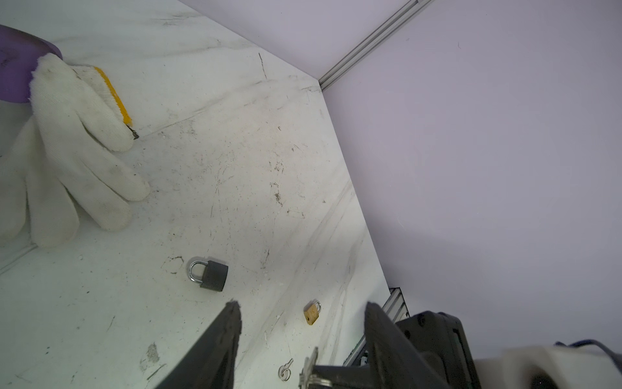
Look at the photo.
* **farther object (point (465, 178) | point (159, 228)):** Point (465, 178)
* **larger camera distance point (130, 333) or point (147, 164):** Point (147, 164)
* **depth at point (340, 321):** 46.0 centimeters
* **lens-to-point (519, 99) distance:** 51.3 centimeters
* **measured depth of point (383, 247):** 72.8 centimeters
